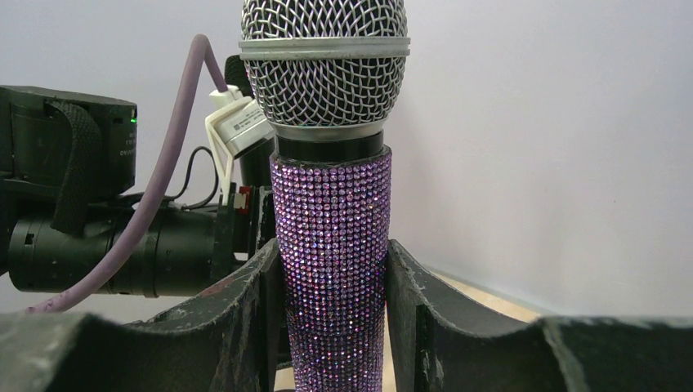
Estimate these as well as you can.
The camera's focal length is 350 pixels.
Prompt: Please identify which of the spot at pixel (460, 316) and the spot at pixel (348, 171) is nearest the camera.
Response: spot at pixel (460, 316)

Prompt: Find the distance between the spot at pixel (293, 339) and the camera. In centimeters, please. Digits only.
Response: 12.8

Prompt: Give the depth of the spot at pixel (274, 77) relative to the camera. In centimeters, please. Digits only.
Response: 9.1

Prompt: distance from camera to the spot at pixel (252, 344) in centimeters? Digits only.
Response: 8.6

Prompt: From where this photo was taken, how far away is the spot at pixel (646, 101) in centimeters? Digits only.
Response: 39.1

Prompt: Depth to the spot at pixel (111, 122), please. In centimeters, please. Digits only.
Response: 19.2

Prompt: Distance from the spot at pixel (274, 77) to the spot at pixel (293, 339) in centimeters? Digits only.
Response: 9.0

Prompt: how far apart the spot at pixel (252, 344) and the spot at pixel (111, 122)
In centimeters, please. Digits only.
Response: 16.8

